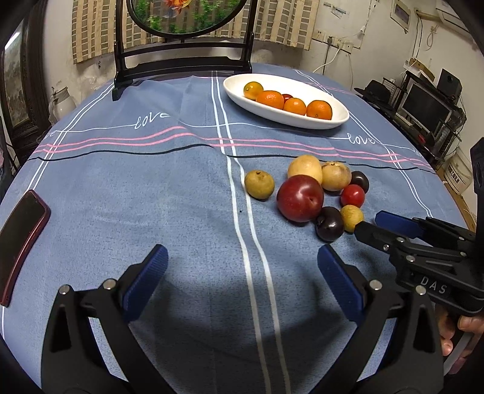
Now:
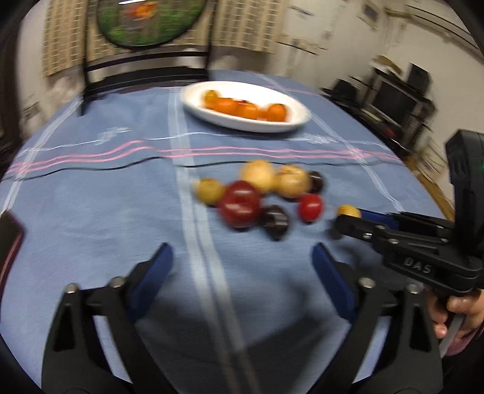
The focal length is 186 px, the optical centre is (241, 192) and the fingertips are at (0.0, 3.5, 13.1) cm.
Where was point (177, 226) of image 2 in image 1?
[222, 217]
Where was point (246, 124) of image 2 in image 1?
[290, 119]
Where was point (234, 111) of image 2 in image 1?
[278, 104]
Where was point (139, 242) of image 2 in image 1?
[181, 232]
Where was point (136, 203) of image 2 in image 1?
[178, 191]
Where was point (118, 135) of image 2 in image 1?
[158, 120]
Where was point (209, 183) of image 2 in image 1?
[258, 175]
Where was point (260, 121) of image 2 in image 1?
[304, 117]
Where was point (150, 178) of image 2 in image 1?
[193, 165]
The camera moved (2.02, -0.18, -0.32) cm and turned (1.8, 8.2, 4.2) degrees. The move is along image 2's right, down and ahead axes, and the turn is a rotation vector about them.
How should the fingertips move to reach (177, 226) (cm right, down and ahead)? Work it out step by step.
Match in image 1: (222, 217)
Lens distortion: too large to triangulate
Depth by eye ≈ 15.5 cm
Right of the camera ≈ -5.7 cm
Down from the camera ≈ 3.0 cm
Offset = (right, down, depth) - fingertips = (-5.7, 3.0, 15.5) - (0.0, 3.5, 13.1) = (-5.7, -0.5, 2.4) cm
Between the fingers? no
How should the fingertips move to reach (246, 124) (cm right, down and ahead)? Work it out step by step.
Match in image 1: (290, 119)
Lens distortion: too large to triangulate
Depth by eye ≈ 25.4 cm
Right of the camera ≈ 0.7 cm
Down from the camera ≈ -9.6 cm
Offset = (right, down, depth) - fingertips = (0.7, -9.6, 25.4) - (0.0, 3.5, 13.1) = (0.7, -13.1, 12.3) cm
Between the fingers? no
